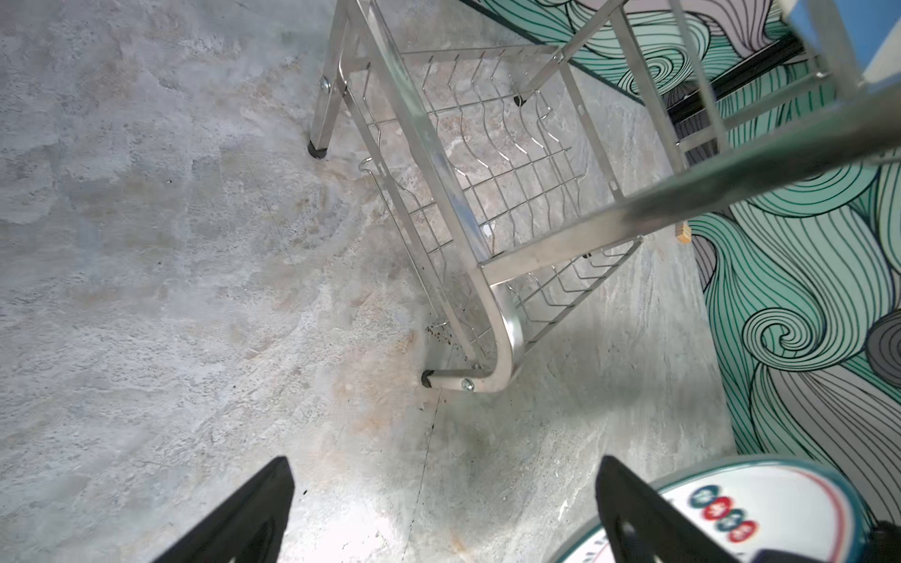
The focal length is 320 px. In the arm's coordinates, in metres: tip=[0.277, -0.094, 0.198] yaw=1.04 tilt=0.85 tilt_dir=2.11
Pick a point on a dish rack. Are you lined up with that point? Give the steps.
Dish rack: at (517, 221)
Spot straight below the gripper: (326, 412)
Gap right in the picture ≈ 0.217 m
Gap up in the picture ≈ 0.206 m
Picture right, in the arm's axes = (cos(yaw), sin(yaw)) = (cos(1.04), sin(1.04)) = (0.506, 0.862)
Picture up, in the arm's axes = (-sin(yaw), cos(yaw)) = (-0.862, 0.506)
Move = gap right × picture right + gap up × picture up = 0.217 × (0.506, 0.862) + 0.206 × (-0.862, 0.506) = (-0.068, 0.291) m
Goal = tip + move = (0.277, -0.094) + (-0.068, 0.291) = (0.209, 0.197) m
Length of the move = √((-0.068)² + 0.291²) = 0.299 m
Lined up (within 0.02 m)? 0.299 ≥ 0.02, so no
